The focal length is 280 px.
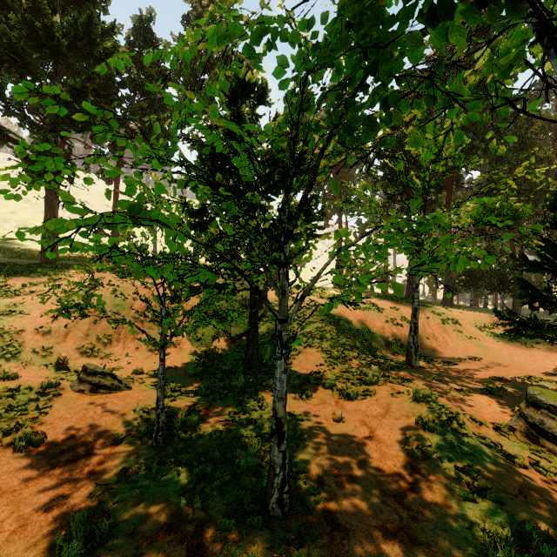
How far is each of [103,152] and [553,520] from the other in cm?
3562

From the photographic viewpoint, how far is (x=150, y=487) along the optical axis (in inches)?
206

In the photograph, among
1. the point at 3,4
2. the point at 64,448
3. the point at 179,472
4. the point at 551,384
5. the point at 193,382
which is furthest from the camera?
the point at 3,4

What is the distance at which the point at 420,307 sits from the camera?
23.7 m

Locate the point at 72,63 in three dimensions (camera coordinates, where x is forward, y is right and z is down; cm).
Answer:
(2333, -1724, -1797)

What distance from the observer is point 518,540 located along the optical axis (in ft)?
13.2

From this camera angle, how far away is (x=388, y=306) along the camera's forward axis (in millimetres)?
22953

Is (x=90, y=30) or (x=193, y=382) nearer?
(x=193, y=382)

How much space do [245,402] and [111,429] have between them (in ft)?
12.3

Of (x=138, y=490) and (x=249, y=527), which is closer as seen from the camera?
(x=249, y=527)

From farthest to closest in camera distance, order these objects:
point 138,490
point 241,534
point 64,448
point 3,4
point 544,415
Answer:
point 3,4 > point 544,415 > point 64,448 > point 138,490 > point 241,534

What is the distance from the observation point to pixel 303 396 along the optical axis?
9664 millimetres

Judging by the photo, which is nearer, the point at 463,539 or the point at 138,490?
the point at 463,539

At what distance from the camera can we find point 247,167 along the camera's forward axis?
3.49 meters

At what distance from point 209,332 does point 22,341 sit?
8.07 m

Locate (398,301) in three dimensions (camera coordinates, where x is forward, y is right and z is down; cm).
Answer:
(2462, 1058, 204)

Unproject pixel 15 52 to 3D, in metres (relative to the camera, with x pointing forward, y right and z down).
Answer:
(19.95, -18.86, -16.18)

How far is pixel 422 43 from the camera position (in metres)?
2.42

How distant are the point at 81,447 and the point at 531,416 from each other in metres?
11.8

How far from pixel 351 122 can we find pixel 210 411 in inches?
320

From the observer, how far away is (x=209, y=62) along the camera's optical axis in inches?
1116

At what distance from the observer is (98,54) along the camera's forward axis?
23781 mm

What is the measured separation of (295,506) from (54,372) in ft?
38.7
